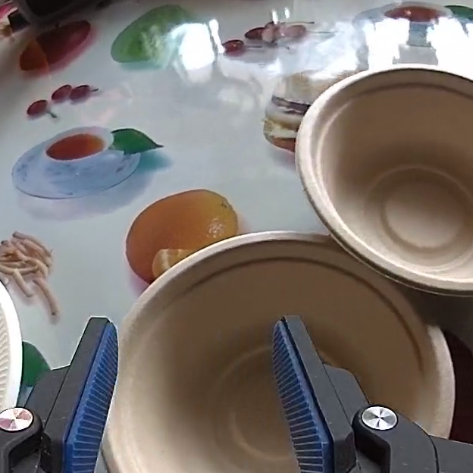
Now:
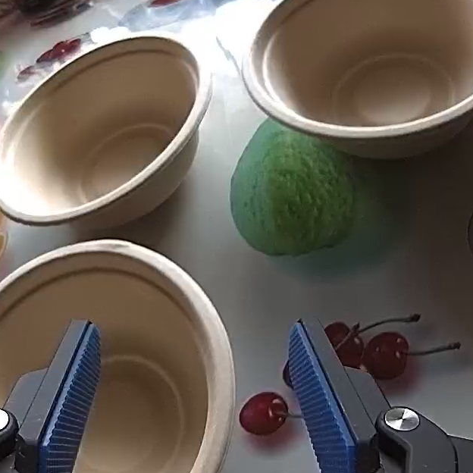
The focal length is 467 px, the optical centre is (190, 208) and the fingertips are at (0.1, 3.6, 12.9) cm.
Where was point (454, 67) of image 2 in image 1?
out of view
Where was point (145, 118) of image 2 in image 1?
[431, 162]
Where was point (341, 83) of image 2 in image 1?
out of view
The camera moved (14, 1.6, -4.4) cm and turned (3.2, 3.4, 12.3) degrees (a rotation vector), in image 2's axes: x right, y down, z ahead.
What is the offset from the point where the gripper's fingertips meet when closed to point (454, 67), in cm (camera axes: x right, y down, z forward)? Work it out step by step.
In image 1: out of view, so can't triangulate
Depth ≈ 20.2 cm
Right of the camera ≈ 13.4 cm
Down from the camera ≈ -7.2 cm
From the fingertips = (right, down, depth) - fingertips = (13.4, -7.2, 20.2) - (0.1, 3.6, 12.9) = (13.3, -10.8, 7.3) cm
Between the fingers? no
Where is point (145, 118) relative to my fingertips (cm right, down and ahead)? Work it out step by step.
In image 1: (431, 162)
Lens distortion: too large to triangulate
Depth ≈ 27.9 cm
Right of the camera = (x - centre x) × depth / focal length = (145 - 190) × 27.9 / 467 = -2.7 cm
Down from the camera = (y - centre y) × depth / focal length = (118 - 208) × 27.9 / 467 = -5.4 cm
From the fingertips = (right, down, depth) - fingertips = (-2.7, -5.4, 27.9) - (0.1, 3.6, 12.9) = (-2.8, -9.0, 15.0) cm
Between the fingers? no
